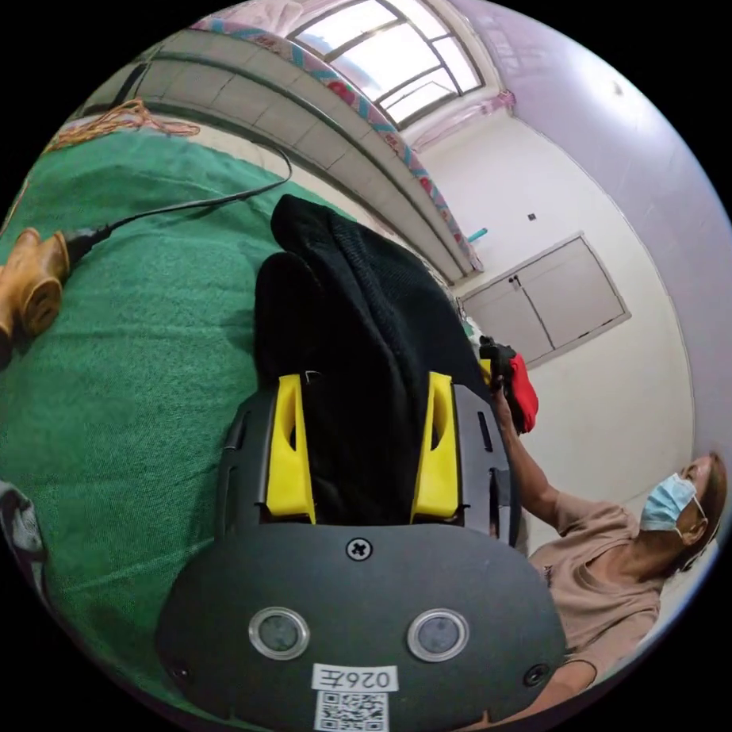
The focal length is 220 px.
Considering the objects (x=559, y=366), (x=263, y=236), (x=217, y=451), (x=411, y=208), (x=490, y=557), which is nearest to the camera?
(x=490, y=557)

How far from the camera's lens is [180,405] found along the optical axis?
0.376 feet

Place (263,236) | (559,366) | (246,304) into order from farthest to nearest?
1. (559,366)
2. (263,236)
3. (246,304)

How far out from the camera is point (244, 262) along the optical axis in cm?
21.5

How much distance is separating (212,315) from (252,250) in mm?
126

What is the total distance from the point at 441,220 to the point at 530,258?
1.666 meters

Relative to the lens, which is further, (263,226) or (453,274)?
(453,274)

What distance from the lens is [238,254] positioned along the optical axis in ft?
0.700

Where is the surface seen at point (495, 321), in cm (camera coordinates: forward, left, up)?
(266.2, -171.5, 61.1)

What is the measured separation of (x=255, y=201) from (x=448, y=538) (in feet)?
1.301

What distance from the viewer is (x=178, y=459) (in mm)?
99

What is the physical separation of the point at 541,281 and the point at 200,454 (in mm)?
3402

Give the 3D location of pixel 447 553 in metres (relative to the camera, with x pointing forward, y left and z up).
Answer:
(0.042, -0.021, -0.047)

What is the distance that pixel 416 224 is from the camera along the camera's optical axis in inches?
64.50

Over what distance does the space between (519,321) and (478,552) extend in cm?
318.2

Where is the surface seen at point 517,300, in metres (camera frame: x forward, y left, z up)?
(2.468, -1.971, 0.886)

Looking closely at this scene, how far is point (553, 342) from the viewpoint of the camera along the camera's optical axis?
2.217 metres

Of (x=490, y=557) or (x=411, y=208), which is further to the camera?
(x=411, y=208)

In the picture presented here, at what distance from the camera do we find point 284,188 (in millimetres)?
316

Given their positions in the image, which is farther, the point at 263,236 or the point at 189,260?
the point at 263,236

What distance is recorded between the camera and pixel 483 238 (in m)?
2.627

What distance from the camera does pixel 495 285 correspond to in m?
2.623

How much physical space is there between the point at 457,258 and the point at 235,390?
279.5 cm
